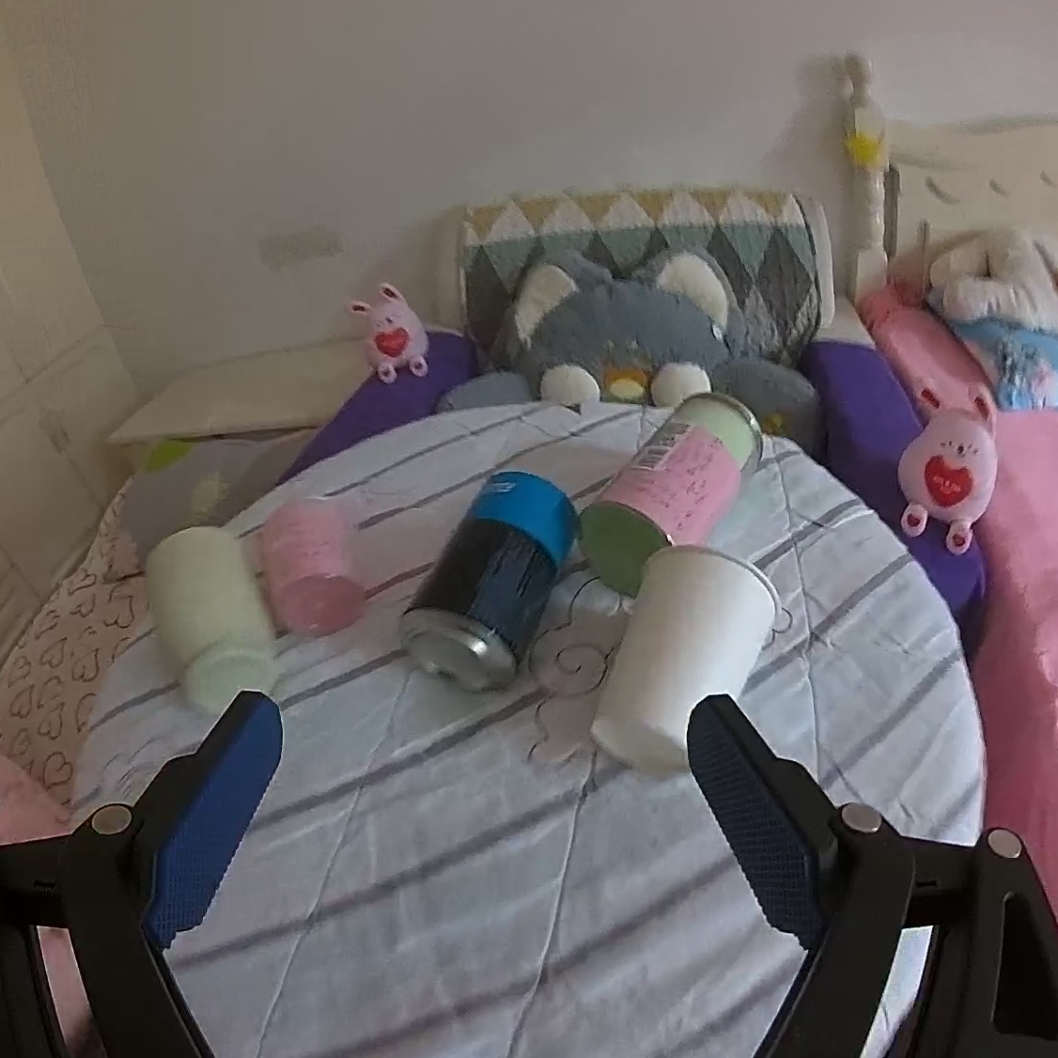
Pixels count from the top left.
Input: If this photo were printed on thin paper and held up to a light, would the white paper cup located at (707, 609) look to the left or right of the pink cup located at (316, 592) when seen from the back?
Output: Left
Input: Always grabbing the rightmost remaining item in view, which of the pink cup located at (316, 592) or the white paper cup located at (707, 609) gets picked second?
Output: The pink cup
